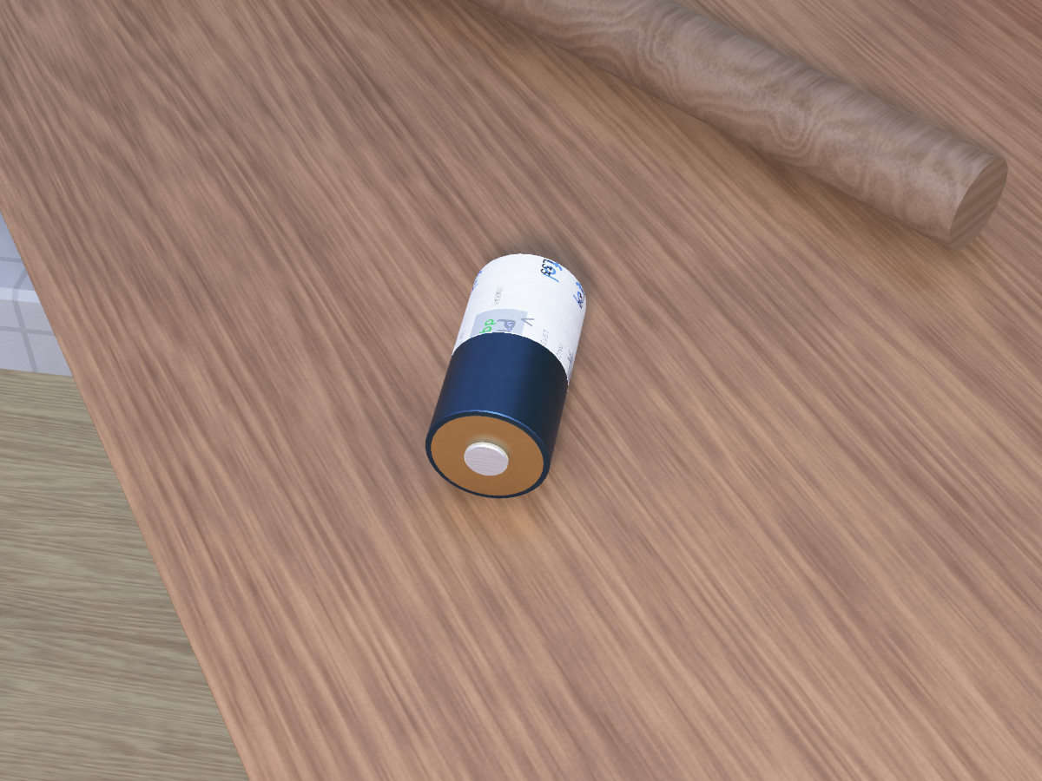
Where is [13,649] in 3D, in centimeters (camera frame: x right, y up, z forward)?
(-38.2, -19.5, 119.9)

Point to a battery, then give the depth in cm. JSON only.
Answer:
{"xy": [508, 377], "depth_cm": 32.3}

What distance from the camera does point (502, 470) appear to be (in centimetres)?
32.5

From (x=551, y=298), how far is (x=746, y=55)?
4.18 inches

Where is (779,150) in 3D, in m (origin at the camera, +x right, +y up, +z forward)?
(0.066, 0.061, 0.405)

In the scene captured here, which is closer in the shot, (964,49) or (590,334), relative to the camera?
(590,334)

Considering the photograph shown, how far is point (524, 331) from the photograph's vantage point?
13.14 inches

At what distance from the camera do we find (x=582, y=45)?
43.7 centimetres

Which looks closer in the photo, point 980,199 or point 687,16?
point 980,199

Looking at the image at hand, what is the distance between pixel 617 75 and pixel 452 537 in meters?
0.166

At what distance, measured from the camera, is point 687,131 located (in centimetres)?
42.8

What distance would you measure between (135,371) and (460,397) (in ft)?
0.281

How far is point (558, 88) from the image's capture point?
442mm

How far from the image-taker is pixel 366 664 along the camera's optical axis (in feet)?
0.999

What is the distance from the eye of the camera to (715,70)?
41.1 cm

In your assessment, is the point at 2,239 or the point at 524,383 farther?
the point at 2,239

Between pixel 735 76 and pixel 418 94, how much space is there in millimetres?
89

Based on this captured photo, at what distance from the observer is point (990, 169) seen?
378mm
